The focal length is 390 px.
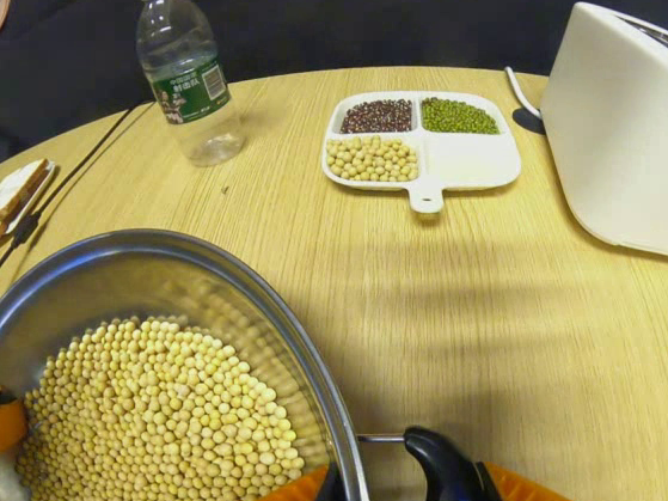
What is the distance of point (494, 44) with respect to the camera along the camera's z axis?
17.73 inches

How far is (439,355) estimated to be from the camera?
0.659 ft

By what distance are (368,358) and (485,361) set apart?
6.7 cm

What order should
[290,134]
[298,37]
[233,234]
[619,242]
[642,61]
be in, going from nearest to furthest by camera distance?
[642,61]
[619,242]
[233,234]
[290,134]
[298,37]

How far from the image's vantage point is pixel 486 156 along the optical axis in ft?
0.946

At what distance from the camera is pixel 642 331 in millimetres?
186

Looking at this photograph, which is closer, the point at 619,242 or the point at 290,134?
the point at 619,242

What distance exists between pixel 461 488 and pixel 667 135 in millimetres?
222

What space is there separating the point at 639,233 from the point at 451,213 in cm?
14.1

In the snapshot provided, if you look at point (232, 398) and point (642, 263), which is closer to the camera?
point (232, 398)

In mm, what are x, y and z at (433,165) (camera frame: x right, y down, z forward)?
(74, -76, 284)

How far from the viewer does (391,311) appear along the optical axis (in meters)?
0.225

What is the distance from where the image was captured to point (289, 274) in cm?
25.5

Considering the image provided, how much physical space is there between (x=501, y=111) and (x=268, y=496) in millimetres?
425

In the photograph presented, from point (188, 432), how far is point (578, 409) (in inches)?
8.64

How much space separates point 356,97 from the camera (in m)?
0.372

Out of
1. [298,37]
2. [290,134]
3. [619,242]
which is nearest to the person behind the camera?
[619,242]

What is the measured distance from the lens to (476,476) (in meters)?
0.104

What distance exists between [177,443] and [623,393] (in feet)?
0.857

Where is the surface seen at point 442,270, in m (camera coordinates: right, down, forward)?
(0.070, 0.014, 0.239)

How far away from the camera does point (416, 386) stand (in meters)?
0.191

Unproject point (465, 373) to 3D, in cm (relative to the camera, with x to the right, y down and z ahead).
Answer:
(7.2, 7.6, 19.1)

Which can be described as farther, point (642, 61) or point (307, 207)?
point (307, 207)
